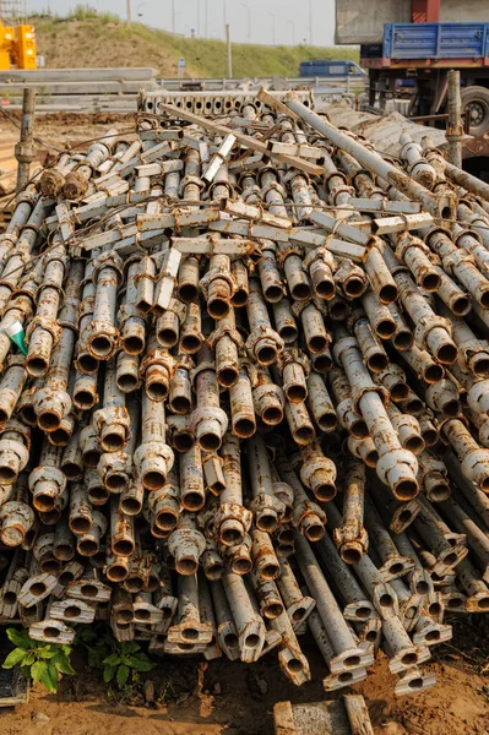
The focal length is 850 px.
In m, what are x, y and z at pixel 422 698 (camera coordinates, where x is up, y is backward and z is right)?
(-2.12, -5.47, 1.14)

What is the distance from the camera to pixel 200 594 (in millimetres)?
5637

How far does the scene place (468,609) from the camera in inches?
223

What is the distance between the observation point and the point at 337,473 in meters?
6.05

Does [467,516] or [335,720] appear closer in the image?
[335,720]

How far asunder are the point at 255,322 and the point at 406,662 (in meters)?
2.39

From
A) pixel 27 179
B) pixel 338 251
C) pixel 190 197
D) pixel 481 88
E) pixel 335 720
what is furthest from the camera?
pixel 481 88

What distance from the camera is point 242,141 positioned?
8141 mm

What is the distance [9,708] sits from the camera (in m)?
5.48

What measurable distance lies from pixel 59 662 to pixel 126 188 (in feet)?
14.4

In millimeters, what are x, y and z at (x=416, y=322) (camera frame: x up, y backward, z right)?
(294, -5609, 1127)

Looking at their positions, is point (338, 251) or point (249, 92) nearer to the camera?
point (338, 251)

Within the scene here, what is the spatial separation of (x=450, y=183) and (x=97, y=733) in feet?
17.7

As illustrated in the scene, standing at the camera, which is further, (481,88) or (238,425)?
(481,88)

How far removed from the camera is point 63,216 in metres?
7.32

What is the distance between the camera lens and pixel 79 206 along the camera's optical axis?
24.9ft

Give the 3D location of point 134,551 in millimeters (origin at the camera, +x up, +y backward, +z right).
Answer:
(-1176, -5441, -703)

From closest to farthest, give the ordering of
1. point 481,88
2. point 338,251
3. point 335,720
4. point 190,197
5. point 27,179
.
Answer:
point 335,720
point 338,251
point 190,197
point 27,179
point 481,88

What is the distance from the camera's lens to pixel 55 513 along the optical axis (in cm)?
548

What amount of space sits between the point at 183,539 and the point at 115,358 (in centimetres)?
134

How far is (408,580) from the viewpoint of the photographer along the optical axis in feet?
18.4

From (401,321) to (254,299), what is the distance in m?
1.06

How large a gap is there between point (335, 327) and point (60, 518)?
2.32 meters
